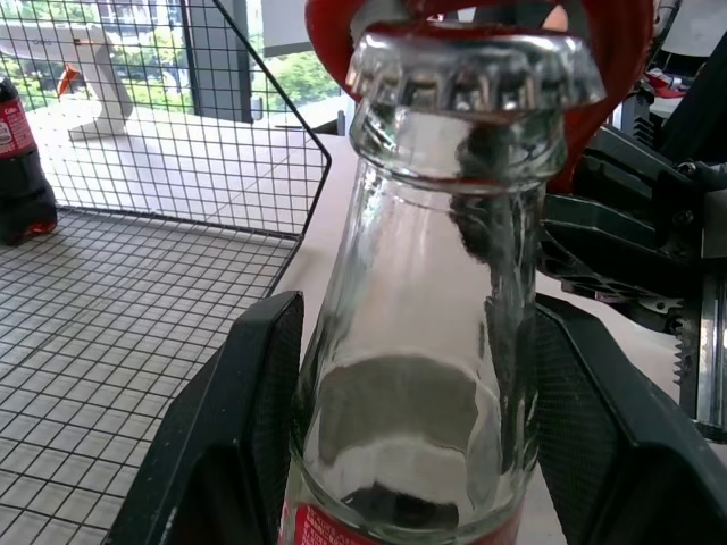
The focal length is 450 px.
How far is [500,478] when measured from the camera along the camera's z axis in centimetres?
7.7

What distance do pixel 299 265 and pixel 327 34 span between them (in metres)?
0.26

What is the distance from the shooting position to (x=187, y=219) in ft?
1.20

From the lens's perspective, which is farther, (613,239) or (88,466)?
(88,466)

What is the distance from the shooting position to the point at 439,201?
0.07 meters

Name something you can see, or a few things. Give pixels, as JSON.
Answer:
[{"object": "crown cap", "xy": [475, 72]}]

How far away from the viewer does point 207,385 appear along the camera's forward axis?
68 mm

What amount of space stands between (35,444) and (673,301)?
252 millimetres

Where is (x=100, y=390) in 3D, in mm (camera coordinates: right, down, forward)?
(-131, 57, 222)

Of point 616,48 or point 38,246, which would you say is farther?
point 38,246

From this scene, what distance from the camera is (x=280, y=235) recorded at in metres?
0.35

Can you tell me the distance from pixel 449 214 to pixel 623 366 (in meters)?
0.04

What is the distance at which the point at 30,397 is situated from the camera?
21.5cm

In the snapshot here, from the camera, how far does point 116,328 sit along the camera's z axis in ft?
0.85

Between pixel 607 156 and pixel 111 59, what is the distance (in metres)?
0.56

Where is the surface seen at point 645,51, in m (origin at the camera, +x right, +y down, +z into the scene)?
(0.044, -0.036, 0.070)

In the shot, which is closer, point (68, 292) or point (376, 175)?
point (376, 175)

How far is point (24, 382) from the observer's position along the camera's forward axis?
0.22m
